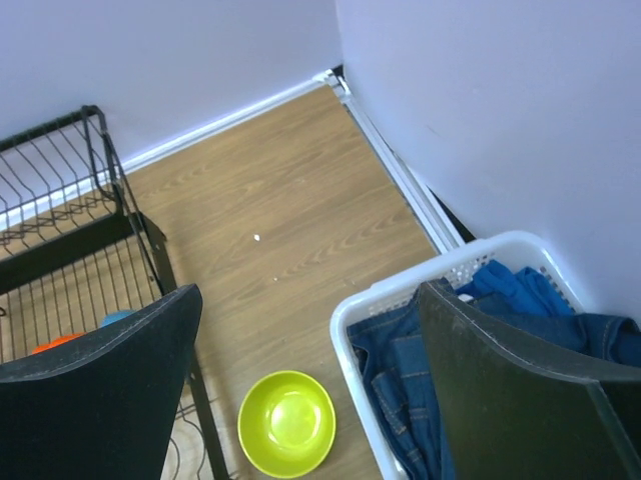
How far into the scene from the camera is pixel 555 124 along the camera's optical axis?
335 millimetres

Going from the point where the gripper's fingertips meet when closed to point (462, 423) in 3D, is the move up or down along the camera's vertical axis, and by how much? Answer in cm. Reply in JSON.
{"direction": "down", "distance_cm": 2.8}

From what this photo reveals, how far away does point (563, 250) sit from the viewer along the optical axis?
0.41 m

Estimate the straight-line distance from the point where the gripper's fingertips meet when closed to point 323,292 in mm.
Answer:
407

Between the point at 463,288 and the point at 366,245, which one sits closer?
the point at 463,288

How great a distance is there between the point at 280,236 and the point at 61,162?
15.09 inches

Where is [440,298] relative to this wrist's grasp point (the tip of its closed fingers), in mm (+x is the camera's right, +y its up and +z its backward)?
(42, 2, 27)

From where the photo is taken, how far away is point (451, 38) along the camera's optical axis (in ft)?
1.32

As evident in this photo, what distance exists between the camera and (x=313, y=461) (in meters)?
0.43

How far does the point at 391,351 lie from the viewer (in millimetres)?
427

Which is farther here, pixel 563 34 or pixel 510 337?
pixel 563 34

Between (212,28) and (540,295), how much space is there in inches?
21.96

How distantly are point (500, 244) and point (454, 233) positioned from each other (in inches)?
6.44

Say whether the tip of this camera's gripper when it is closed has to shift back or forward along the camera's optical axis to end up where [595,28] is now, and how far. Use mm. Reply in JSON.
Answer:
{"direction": "forward", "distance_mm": 111}

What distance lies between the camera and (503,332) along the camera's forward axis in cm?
9.3

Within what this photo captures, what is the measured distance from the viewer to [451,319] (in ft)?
0.36

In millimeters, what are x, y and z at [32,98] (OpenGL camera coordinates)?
(-400, 198, -535)

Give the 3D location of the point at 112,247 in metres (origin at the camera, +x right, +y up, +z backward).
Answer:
(-0.336, -0.009, -0.623)

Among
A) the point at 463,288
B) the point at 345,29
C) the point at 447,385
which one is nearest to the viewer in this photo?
the point at 447,385

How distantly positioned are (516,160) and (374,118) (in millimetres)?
334

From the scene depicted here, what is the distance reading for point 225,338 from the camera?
54.5cm

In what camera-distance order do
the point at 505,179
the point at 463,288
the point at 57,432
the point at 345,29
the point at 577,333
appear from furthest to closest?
the point at 345,29 → the point at 463,288 → the point at 505,179 → the point at 577,333 → the point at 57,432

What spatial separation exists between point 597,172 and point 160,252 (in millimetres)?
518

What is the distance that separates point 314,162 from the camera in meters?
0.64

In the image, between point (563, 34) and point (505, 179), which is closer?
point (563, 34)

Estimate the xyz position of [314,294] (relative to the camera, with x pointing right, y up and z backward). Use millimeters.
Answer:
(-11, -74, -553)

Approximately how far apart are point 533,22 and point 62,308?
2.256 feet
